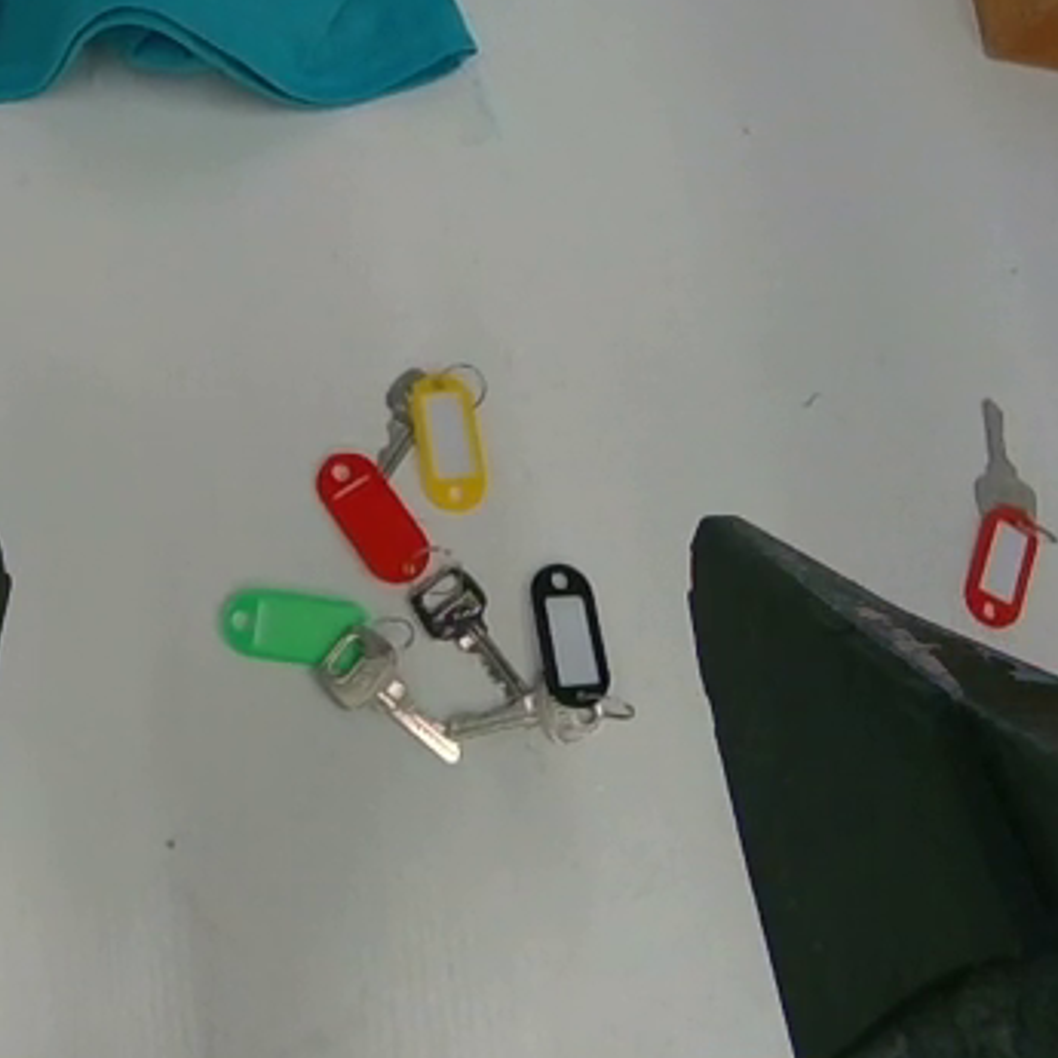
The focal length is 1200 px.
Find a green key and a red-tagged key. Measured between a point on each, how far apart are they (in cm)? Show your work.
Green key: pixel (274, 624), depth ≈ 37.3 cm
Red-tagged key: pixel (357, 492), depth ≈ 39.5 cm
Offset in the image plane ≈ 4.7 cm
Depth offset = 39.5 - 37.3 = 2.2 cm
Total distance = √(offset in the image plane² + depth offset²) = √(4.7² + 2.2²) = 5.2 cm
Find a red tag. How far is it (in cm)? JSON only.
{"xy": [1004, 547], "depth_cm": 44.9}
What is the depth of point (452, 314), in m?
0.432
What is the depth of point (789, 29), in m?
0.522
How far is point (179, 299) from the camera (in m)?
0.410
